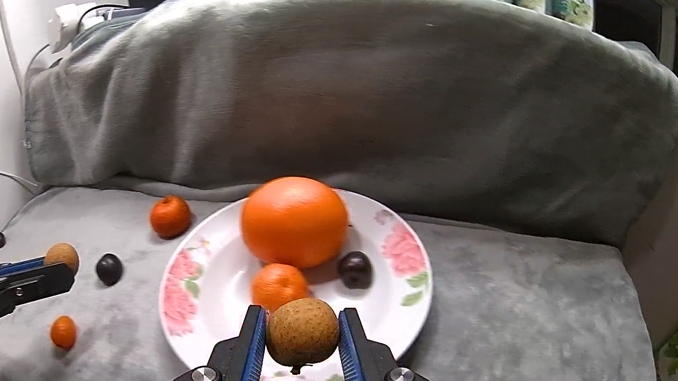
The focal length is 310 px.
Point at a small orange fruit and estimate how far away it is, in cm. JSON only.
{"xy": [277, 284], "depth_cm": 18.6}
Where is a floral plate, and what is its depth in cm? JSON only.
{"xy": [204, 302], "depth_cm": 20.7}
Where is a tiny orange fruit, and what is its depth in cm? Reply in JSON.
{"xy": [62, 332], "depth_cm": 19.1}
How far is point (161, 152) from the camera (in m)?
0.328
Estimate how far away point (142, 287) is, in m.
0.240
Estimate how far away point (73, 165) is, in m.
0.382
